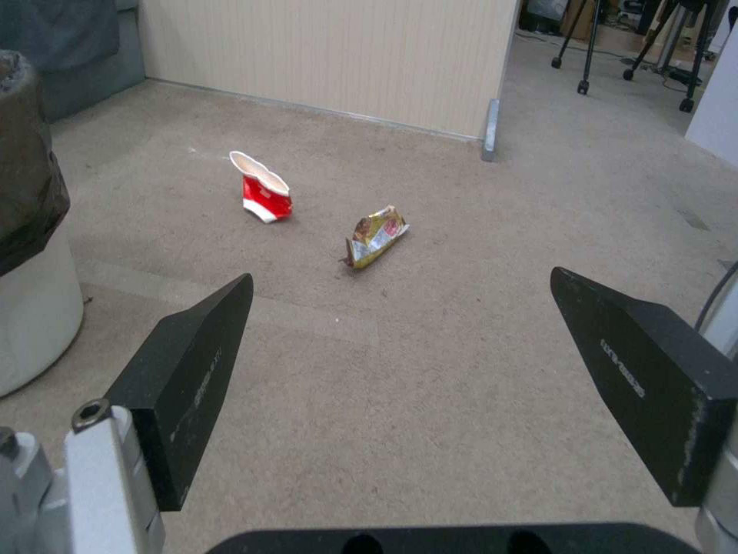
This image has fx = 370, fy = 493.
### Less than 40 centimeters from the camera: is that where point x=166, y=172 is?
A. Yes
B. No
B. No

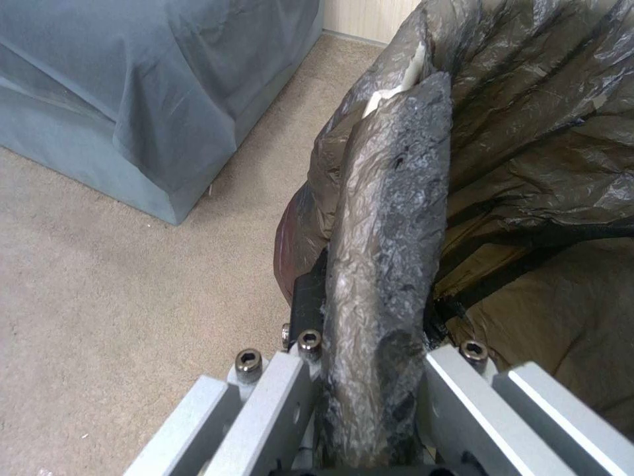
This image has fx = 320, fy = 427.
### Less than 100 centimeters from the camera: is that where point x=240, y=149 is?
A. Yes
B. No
A. Yes

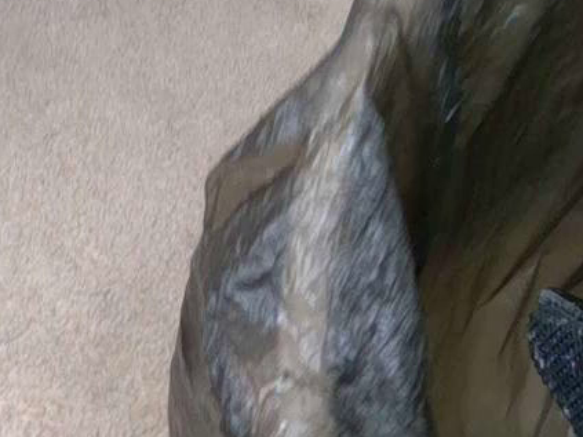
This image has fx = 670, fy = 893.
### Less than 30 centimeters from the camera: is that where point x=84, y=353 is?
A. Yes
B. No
B. No

